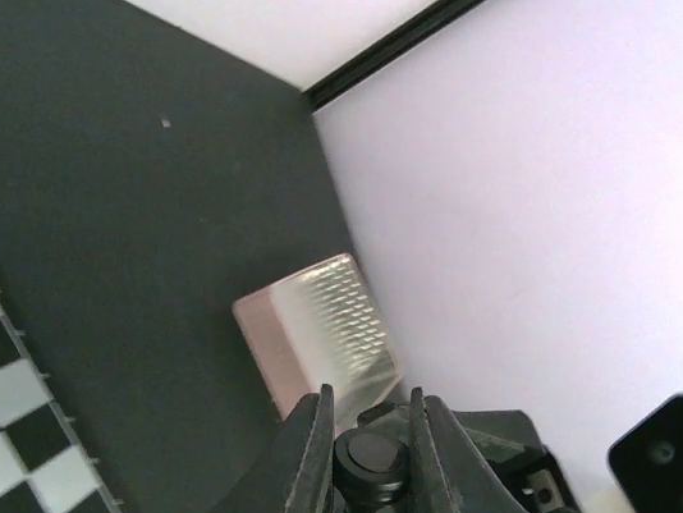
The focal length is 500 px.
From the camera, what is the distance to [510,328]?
0.690 m

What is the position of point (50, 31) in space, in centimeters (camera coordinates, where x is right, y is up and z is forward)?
(-26.5, 20.6, 46.5)

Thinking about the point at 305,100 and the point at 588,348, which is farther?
the point at 305,100

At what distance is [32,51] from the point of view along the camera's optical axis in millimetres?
440

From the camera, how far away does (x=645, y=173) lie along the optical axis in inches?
23.69

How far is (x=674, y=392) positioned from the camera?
0.581 meters

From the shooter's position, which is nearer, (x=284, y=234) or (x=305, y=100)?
(x=284, y=234)

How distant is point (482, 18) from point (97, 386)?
68.6cm

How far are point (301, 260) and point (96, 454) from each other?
1.129 feet

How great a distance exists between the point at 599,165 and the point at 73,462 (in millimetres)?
643

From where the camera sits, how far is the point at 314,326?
611mm

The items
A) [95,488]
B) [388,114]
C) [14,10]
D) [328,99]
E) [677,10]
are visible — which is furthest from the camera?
[328,99]

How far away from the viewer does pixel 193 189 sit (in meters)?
0.535

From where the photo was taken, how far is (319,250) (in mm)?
685

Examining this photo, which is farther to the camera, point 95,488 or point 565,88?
point 565,88

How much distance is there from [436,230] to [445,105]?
192 millimetres

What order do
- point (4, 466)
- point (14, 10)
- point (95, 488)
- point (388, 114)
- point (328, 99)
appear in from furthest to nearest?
point (328, 99) > point (388, 114) > point (14, 10) > point (95, 488) > point (4, 466)

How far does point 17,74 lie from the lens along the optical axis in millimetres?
421

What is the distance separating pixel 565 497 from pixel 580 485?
53.9cm

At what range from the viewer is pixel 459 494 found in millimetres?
58

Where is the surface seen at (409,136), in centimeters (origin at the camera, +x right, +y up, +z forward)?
(10.8, 19.0, 78.4)

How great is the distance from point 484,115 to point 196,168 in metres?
0.417

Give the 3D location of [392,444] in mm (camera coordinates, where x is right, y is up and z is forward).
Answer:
(8, -28, 75)
